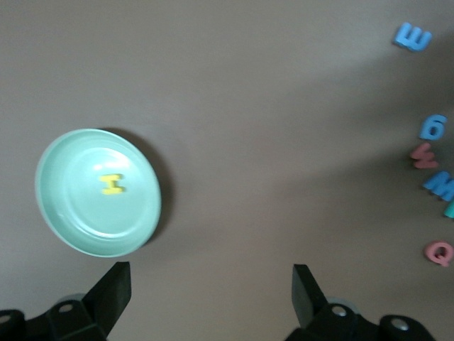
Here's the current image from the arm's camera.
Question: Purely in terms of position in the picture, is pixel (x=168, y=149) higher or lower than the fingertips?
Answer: Higher.

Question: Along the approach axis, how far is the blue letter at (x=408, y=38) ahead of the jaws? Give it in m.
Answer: 0.202 m.

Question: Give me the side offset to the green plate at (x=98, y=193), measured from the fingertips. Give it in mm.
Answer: 197 mm left.

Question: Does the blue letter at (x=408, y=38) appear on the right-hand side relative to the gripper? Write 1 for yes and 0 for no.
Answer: 1

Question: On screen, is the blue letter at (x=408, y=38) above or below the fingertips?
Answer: Above.

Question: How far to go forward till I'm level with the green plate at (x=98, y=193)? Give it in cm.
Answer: 27.0 cm.

